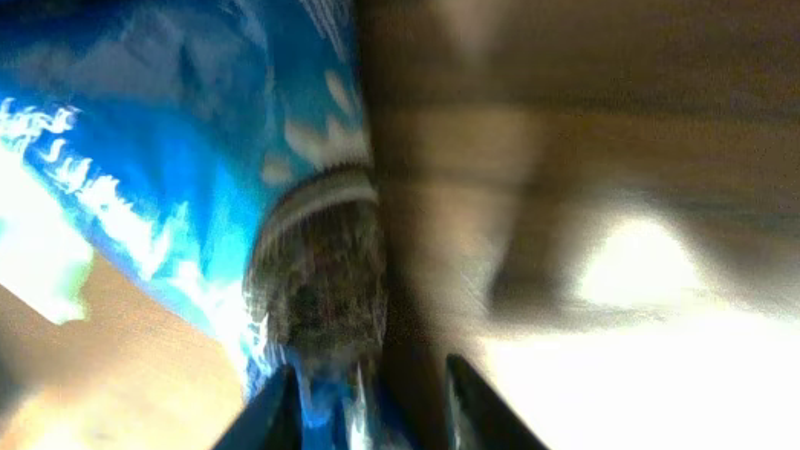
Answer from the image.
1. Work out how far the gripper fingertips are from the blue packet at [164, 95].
7 centimetres
